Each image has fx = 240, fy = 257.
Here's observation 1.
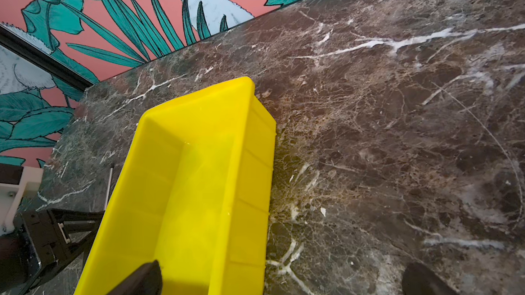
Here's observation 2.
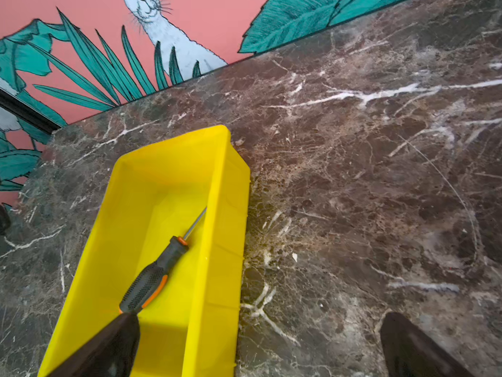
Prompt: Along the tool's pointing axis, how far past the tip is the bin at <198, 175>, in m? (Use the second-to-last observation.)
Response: 0.207 meters

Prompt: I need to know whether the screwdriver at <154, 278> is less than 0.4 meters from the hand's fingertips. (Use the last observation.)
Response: yep

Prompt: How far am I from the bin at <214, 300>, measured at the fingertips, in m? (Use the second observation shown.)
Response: 0.118 meters

